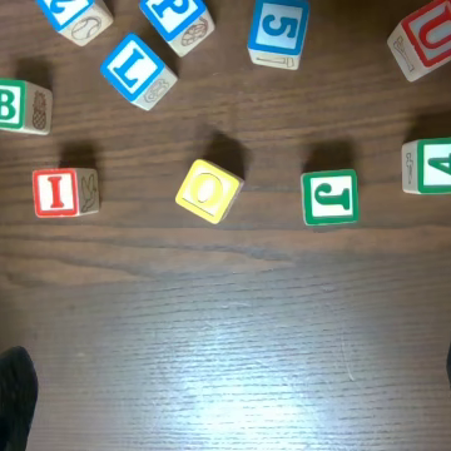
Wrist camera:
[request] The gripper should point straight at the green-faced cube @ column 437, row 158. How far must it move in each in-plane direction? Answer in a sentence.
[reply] I'd say 11.3 cm right and 1.2 cm up.
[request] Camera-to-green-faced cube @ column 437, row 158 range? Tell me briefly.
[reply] Depth: 22.2 cm.
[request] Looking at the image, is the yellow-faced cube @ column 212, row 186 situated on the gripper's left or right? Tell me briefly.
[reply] Left for the yellow-faced cube @ column 212, row 186.
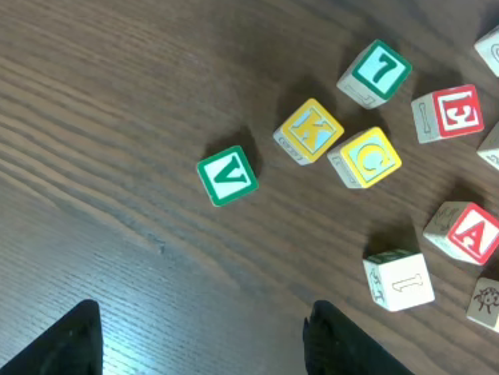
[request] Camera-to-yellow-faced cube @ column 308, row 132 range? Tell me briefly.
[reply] Depth: 27.1 cm.
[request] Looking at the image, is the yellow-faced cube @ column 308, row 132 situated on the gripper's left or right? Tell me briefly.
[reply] Right for the yellow-faced cube @ column 308, row 132.
